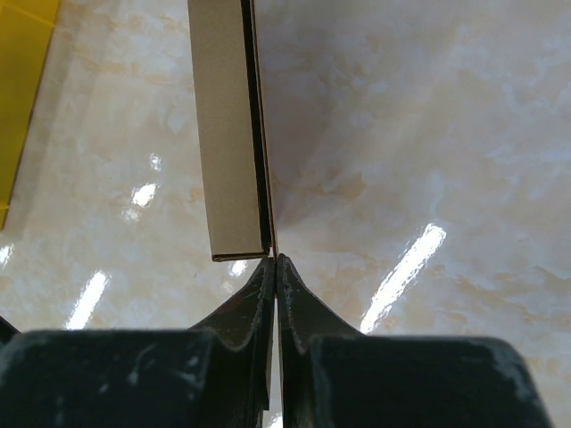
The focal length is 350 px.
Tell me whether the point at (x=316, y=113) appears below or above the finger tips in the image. above
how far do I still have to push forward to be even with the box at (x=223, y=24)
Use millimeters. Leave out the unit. 82
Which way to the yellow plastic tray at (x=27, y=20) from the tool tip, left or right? left
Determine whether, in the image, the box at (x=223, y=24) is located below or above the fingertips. above
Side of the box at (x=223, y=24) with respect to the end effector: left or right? left
